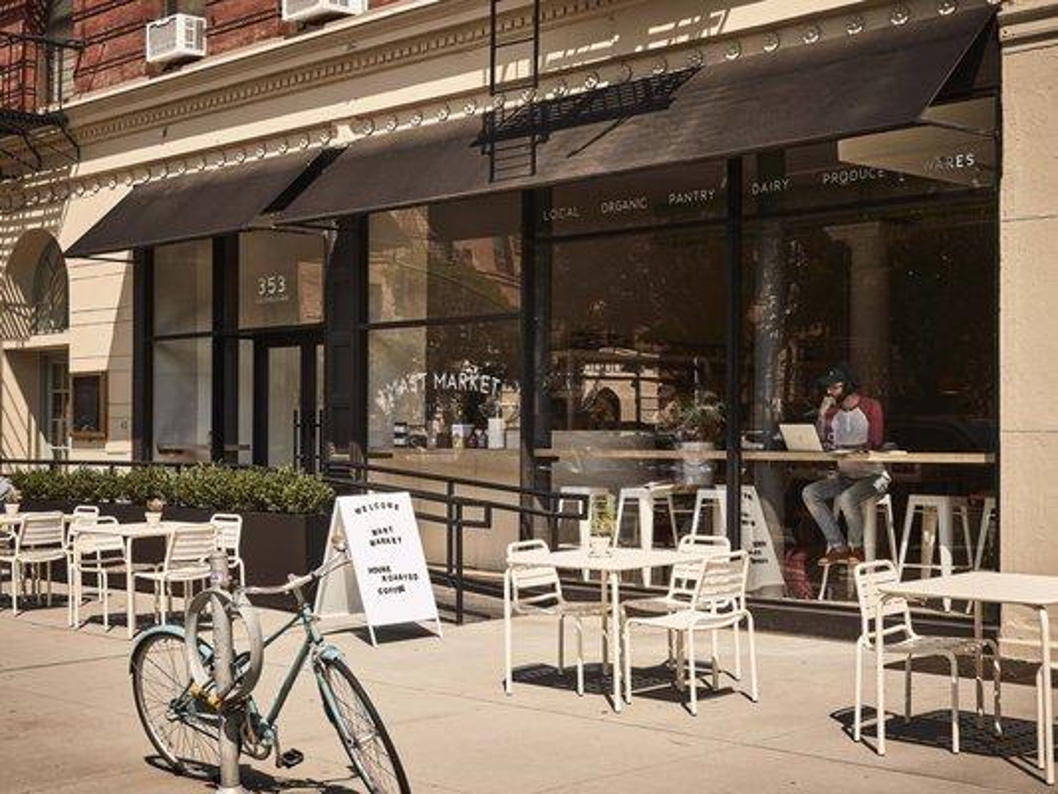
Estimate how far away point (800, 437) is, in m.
12.570
